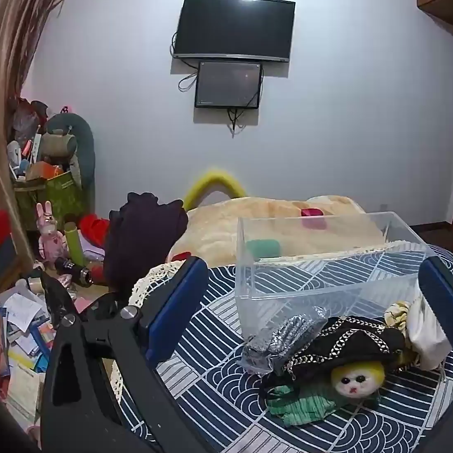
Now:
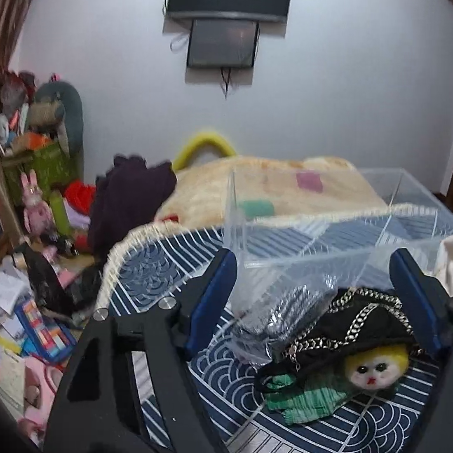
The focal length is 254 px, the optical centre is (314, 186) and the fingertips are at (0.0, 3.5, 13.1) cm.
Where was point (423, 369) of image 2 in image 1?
[405, 385]
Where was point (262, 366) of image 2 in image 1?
[265, 376]
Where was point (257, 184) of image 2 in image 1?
[264, 224]
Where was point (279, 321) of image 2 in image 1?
[279, 342]
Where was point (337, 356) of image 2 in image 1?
[324, 368]
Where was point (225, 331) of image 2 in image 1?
[236, 351]
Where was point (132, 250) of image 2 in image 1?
[154, 284]
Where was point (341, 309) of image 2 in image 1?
[331, 333]
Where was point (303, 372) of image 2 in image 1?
[298, 381]
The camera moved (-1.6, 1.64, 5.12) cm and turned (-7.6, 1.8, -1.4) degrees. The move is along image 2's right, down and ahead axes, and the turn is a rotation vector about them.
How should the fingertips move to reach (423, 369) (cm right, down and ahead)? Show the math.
Match in image 1: (405, 385)
Lens distortion: too large to triangulate
Estimated depth ≈ 17.5 cm
Right of the camera ≈ 10.3 cm
Down from the camera ≈ 17.1 cm
From the fingertips = (right, down, depth) − fingertips = (10.3, 17.1, 17.5) − (0.0, 3.5, 13.1) = (10.3, 13.6, 4.4) cm
Is that point where the fingertips would close? no
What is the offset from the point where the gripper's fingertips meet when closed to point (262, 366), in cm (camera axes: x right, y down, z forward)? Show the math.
Match in image 1: (265, 376)
Lens distortion: too large to triangulate
Estimated depth ≈ 15.9 cm
Right of the camera ≈ -4.1 cm
Down from the camera ≈ 14.1 cm
From the fingertips = (right, down, depth) − fingertips = (-4.1, 14.1, 15.9) − (0.0, 3.5, 13.1) = (-4.1, 10.6, 2.8) cm
Is that point where the fingertips would close? no
